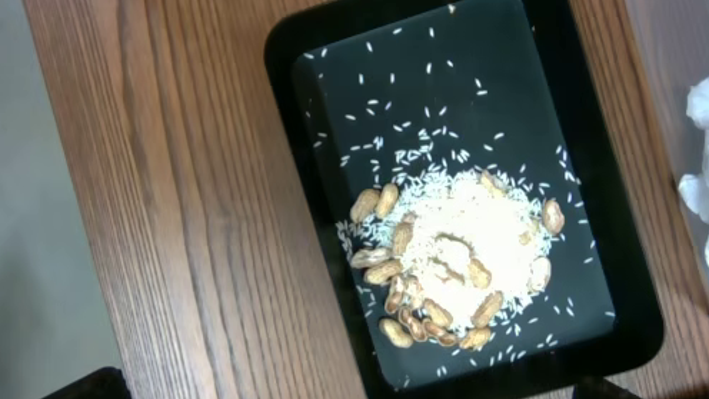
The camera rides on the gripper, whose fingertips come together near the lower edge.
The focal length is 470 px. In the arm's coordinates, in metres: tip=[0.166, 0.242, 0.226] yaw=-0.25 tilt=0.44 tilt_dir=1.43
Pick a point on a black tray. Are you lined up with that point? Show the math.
Black tray: at (511, 12)
Where the gripper would land: (366, 274)
Gap right in the image ≈ 0.096 m
Gap up in the image ≈ 0.180 m
Image right, in the arm's axes = (cos(yaw), sin(yaw)) = (cos(-0.25), sin(-0.25)) = (0.969, -0.247)
Image up, in the arm's axes = (-sin(yaw), cos(yaw)) = (0.247, 0.969)
Move = gap right × image right + gap up × image up = 0.096 × (0.969, -0.247) + 0.180 × (0.247, 0.969) = (0.137, 0.151) m
Goal = tip + move = (0.166, 0.242) + (0.137, 0.151) = (0.303, 0.393) m
Length of the move = √(0.137² + 0.151²) = 0.204 m
Lined up (within 0.02 m)? 0.204 ≥ 0.02, so no
